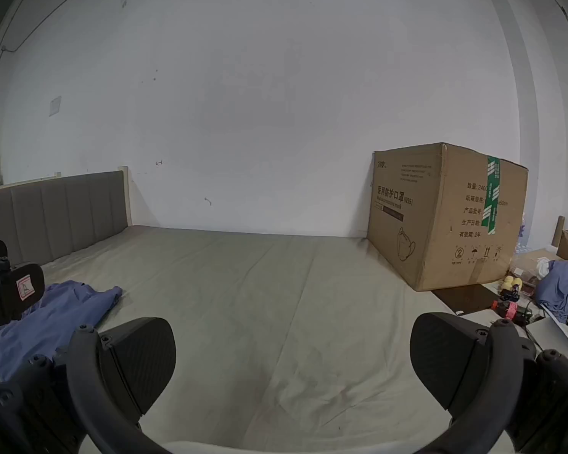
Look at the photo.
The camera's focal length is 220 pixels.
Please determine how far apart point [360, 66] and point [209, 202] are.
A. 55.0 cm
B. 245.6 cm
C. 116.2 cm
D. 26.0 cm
C.
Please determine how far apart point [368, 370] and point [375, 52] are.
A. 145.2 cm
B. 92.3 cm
A.
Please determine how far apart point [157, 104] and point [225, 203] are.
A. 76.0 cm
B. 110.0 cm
A.
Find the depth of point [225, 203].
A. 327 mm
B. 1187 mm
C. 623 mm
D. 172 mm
B.
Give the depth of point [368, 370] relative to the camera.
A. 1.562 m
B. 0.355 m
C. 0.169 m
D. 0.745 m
B.
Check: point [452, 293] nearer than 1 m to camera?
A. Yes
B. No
A.
